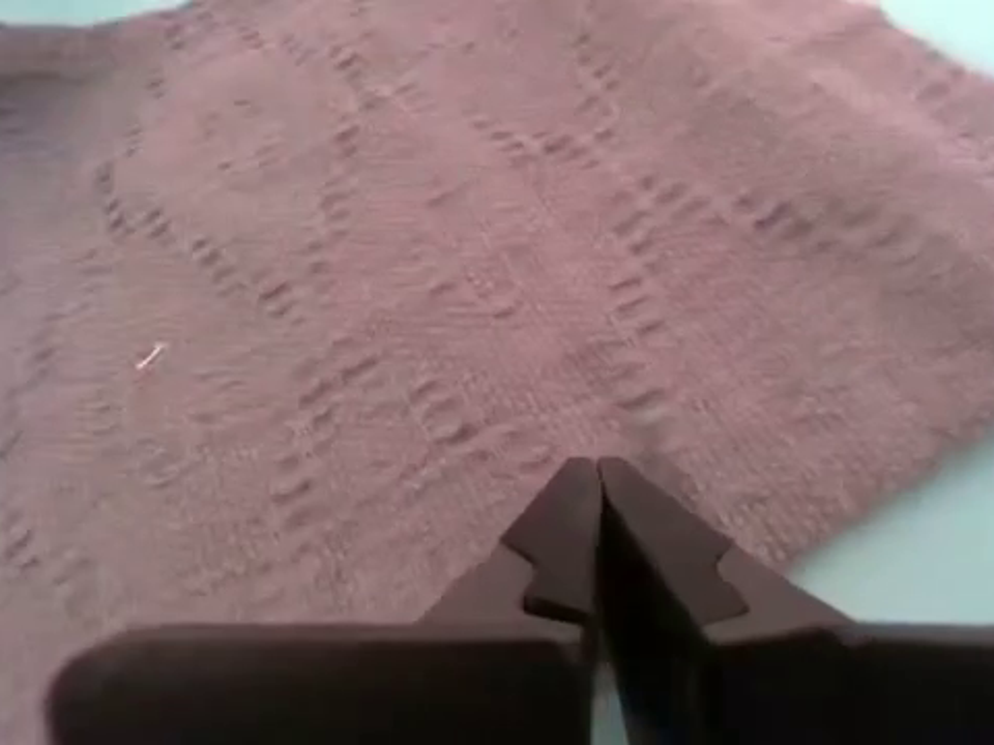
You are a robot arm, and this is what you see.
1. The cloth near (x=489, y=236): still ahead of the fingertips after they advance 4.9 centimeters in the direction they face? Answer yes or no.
Yes.
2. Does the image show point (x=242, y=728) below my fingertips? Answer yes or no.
Yes.
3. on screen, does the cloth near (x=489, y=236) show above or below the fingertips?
Above.
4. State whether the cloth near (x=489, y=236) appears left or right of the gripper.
left
